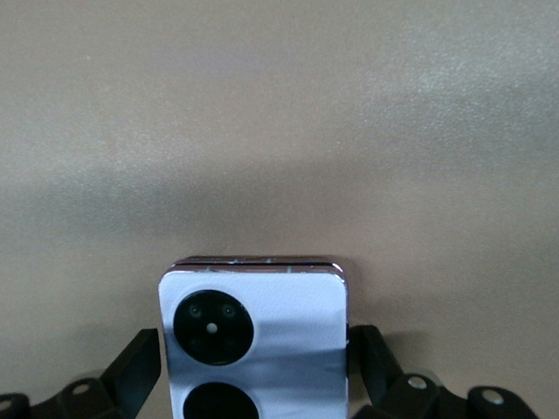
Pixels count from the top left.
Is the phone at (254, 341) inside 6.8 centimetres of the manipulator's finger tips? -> yes
